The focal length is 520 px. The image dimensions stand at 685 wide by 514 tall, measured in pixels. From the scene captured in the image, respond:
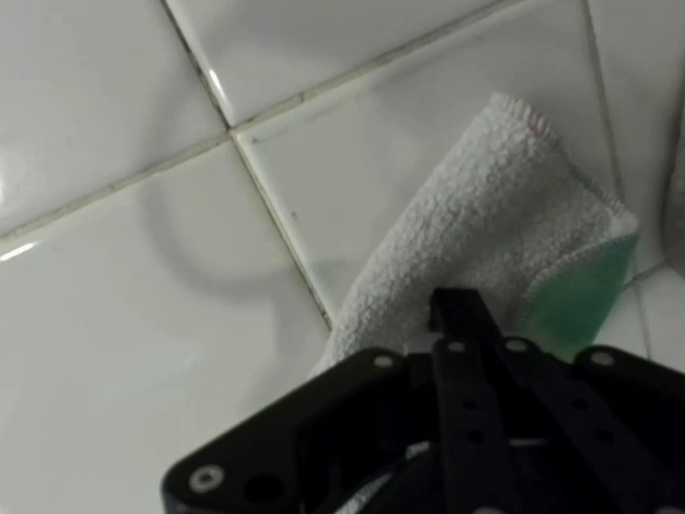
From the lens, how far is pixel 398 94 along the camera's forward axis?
14.9 centimetres

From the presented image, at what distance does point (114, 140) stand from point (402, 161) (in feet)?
0.257

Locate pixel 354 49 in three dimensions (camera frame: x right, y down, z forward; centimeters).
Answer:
(0.3, -5.6, 14.2)

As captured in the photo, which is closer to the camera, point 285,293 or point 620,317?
point 285,293

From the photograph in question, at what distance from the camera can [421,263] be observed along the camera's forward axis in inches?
6.01

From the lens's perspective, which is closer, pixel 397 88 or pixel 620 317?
pixel 397 88

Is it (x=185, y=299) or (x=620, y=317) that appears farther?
(x=620, y=317)

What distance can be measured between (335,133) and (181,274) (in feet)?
0.192

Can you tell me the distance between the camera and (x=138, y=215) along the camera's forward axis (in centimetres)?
14.1

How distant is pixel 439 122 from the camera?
0.509ft

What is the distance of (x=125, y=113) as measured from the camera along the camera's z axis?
0.436 ft

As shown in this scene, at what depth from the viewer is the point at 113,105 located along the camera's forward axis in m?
0.132

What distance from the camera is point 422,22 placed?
145mm

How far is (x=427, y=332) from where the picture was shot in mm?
164

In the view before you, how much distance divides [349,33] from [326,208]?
0.157 ft

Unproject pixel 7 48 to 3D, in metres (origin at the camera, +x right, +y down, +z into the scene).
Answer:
(-0.076, -0.047, 0.123)

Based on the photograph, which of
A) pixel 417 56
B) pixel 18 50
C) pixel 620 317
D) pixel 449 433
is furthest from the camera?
pixel 620 317

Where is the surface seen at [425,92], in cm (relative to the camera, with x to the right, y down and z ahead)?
(2.4, -4.8, 15.1)

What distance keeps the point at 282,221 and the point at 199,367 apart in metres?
0.051

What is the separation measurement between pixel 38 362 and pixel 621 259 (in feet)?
0.573

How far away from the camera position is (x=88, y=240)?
140mm

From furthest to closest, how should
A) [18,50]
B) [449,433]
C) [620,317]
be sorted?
1. [620,317]
2. [18,50]
3. [449,433]

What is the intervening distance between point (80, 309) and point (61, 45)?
0.066m
